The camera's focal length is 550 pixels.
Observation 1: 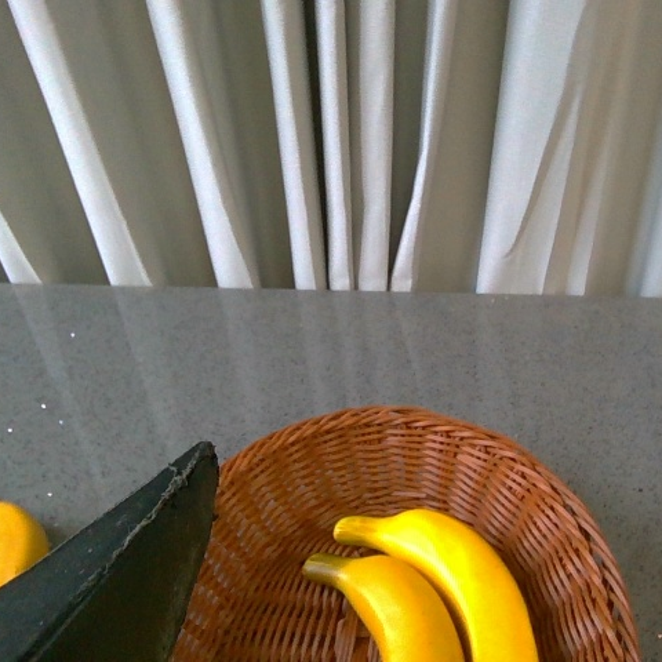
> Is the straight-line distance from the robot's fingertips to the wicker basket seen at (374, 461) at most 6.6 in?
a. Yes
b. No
b
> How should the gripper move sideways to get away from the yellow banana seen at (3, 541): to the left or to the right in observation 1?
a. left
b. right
b
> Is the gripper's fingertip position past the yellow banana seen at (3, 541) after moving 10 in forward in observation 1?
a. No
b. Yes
b
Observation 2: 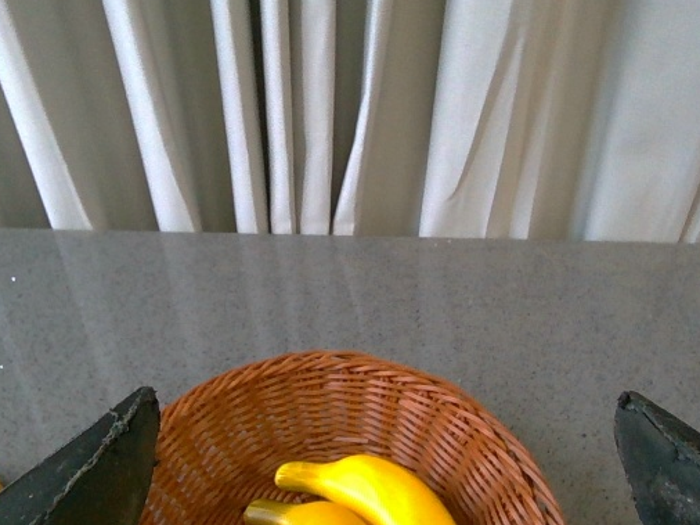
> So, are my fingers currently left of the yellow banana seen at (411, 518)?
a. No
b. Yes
b
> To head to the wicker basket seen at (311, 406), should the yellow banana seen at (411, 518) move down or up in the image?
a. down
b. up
b
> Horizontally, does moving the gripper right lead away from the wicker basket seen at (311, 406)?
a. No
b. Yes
b
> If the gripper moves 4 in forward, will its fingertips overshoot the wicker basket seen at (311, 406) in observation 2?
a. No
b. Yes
a
